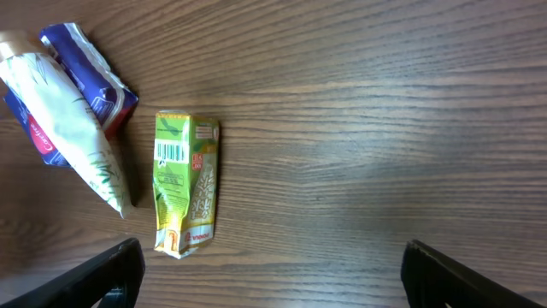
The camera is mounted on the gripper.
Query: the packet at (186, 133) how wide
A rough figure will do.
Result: A grasp on the packet at (186, 133) requires a jaw opening of about 6 centimeters.
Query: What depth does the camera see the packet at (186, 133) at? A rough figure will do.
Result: Looking through the camera, the packet at (186, 133) is about 24 centimeters away.
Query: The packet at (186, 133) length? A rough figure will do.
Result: End to end, the packet at (186, 133) spans about 13 centimeters.
